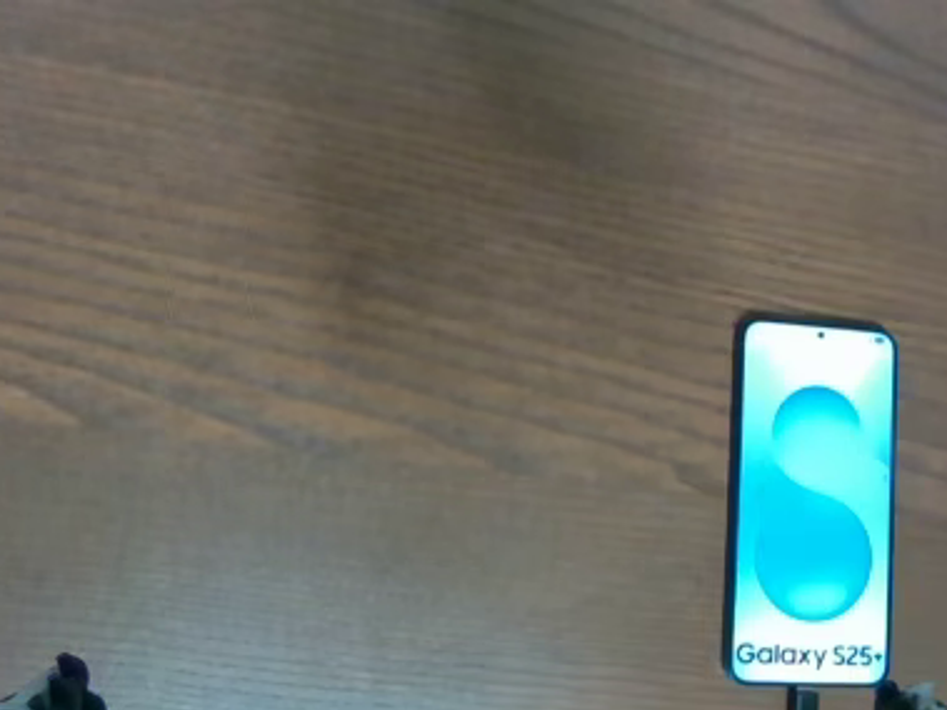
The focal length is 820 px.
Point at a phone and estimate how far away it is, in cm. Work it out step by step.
Location: (810, 601)
Edge pixels: (806, 682), (814, 317)
Span in pixels = sqrt((814 - 806)**2 + (682 - 317)**2) = 365 px
Physical span ~ 15.8 cm
Depth = focal length * physical span / span in pixels = 820 * 15.8 / 365 = 35.5 cm
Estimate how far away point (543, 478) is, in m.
0.339
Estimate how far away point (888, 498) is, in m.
0.357
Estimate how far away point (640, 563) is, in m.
0.344
